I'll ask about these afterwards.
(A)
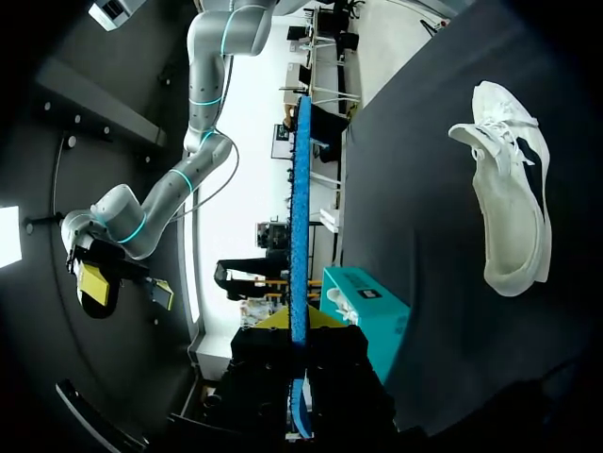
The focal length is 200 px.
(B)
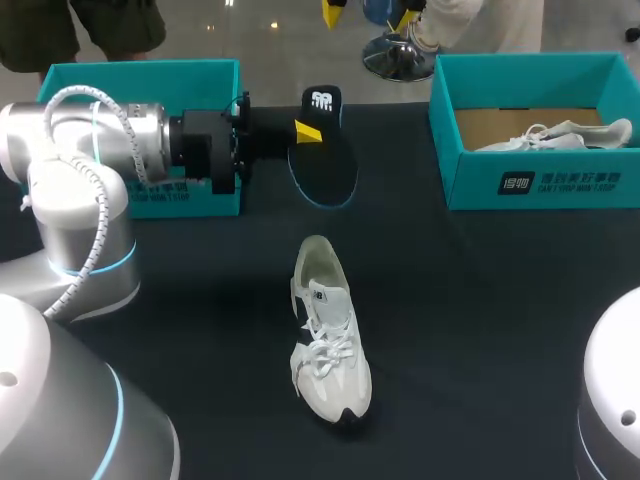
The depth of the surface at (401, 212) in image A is 1.6 feet.
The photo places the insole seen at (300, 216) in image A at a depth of 0.2 feet.
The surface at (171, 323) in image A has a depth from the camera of 9.3 feet.
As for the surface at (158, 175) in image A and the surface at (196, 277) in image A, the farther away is the surface at (196, 277) in image A.
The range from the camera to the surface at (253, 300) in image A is 11.0 feet.
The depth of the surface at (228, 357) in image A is 9.2 feet.
